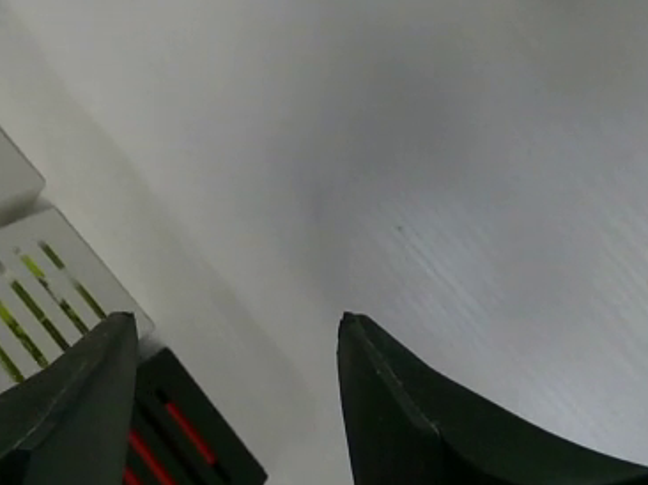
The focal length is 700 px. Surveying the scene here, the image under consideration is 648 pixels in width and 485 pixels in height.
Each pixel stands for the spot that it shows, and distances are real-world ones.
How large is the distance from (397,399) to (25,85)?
10.38 inches

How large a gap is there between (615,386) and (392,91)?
12.2 cm

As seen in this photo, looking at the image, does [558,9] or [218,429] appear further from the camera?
[218,429]

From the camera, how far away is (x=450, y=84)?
0.753ft

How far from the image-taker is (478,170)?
235 mm

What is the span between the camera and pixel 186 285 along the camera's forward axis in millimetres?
298

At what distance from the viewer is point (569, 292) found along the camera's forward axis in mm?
236

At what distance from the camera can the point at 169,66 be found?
10.52 inches

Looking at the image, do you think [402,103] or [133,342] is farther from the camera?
[402,103]

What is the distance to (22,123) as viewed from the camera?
30.7 centimetres

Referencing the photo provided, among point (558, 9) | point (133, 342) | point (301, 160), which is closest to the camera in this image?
point (133, 342)

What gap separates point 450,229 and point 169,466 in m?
0.14

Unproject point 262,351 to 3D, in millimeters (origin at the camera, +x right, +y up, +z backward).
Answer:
(-26, -46, -293)

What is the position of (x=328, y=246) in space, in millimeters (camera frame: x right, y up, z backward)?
(1, -2, -265)

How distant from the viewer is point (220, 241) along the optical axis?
11.18 inches

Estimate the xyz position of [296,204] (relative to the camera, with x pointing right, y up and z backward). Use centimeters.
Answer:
(-1.1, 1.4, -26.5)

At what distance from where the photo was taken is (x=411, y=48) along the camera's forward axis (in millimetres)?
230

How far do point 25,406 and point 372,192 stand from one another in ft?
0.57

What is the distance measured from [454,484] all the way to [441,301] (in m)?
0.19

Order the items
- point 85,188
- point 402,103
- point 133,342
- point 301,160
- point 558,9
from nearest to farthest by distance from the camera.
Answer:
point 133,342 < point 558,9 < point 402,103 < point 301,160 < point 85,188

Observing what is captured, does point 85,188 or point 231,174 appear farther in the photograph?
point 85,188

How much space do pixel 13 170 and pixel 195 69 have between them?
0.10 meters

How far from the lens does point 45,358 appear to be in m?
0.26
